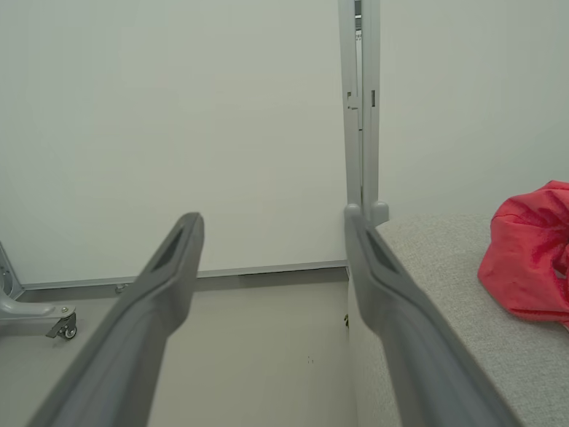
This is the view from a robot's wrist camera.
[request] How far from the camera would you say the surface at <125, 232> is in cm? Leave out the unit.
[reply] 91.1
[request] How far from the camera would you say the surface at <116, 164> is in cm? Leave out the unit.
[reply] 83.1
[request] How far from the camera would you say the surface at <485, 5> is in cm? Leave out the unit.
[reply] 69.3
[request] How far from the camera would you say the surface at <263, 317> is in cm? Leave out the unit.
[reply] 89.1
